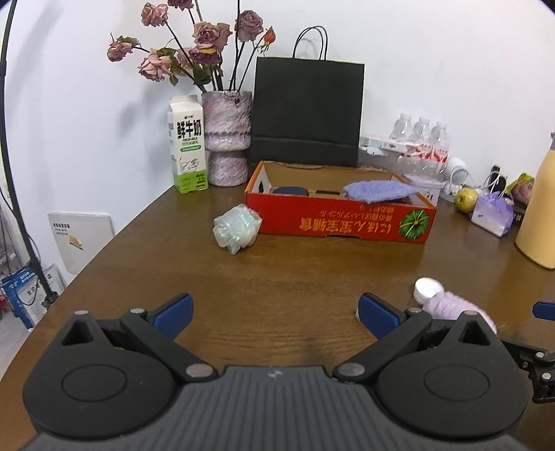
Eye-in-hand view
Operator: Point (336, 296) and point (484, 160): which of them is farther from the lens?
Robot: point (484, 160)
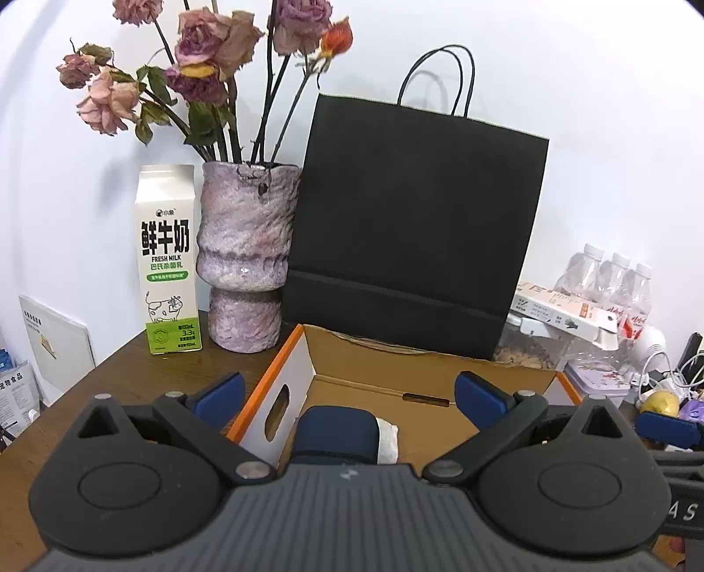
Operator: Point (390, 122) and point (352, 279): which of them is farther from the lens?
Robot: point (352, 279)
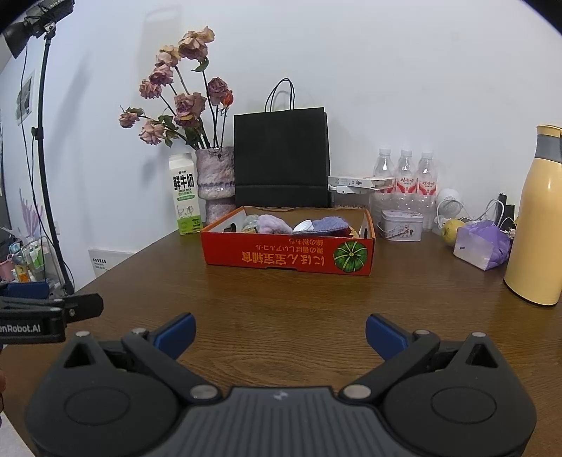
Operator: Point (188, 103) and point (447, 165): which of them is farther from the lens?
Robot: point (447, 165)
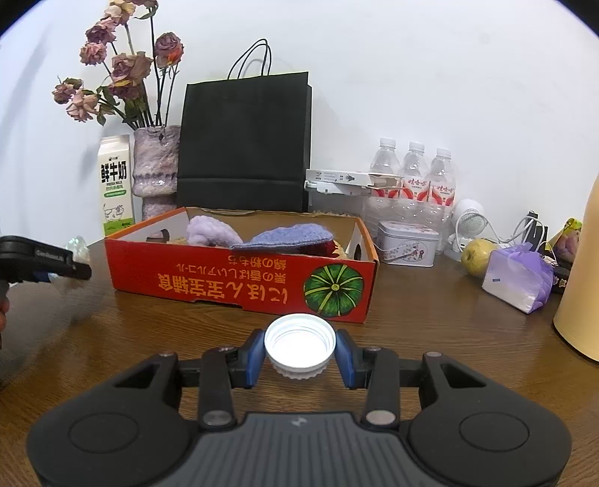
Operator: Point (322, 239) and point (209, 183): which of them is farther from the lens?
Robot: point (209, 183)
